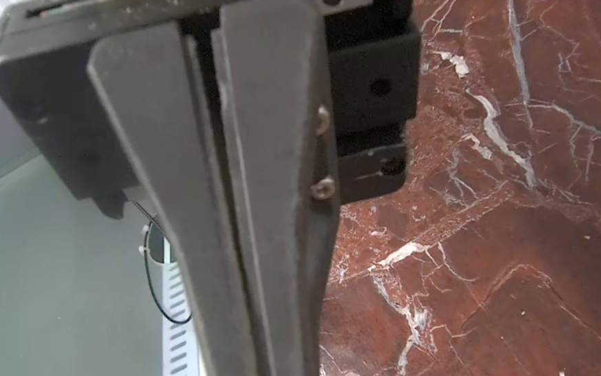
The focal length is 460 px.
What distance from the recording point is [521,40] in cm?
47.0

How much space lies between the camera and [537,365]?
11.92 inches

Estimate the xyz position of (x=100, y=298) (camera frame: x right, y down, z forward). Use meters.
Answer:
(-0.231, 0.121, 0.525)

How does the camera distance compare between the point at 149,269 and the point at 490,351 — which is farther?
the point at 149,269

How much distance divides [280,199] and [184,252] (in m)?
0.019

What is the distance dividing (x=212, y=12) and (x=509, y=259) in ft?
1.049

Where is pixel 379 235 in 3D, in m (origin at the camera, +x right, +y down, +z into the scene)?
(0.070, 0.042, 0.413)

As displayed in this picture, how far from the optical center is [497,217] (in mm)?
375

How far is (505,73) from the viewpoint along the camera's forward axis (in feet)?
1.493

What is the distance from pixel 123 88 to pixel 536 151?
1.251 ft

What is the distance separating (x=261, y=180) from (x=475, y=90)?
1.387 feet

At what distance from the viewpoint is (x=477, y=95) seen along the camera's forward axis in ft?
1.492

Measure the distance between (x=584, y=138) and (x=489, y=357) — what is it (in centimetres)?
18.9

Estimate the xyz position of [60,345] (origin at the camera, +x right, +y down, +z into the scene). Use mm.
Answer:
(-272, 167, 511)

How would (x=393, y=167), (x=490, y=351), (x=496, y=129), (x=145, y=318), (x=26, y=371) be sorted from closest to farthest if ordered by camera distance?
(x=393, y=167)
(x=490, y=351)
(x=496, y=129)
(x=145, y=318)
(x=26, y=371)

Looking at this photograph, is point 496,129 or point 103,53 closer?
point 103,53

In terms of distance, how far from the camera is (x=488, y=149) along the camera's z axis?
41.5 cm

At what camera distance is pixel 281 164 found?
8.4 cm

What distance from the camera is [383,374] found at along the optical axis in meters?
0.342

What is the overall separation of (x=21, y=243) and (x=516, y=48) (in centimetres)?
67.8

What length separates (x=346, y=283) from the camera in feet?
1.313

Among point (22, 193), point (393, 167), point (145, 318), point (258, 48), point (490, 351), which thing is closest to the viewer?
point (258, 48)

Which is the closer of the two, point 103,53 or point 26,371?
point 103,53
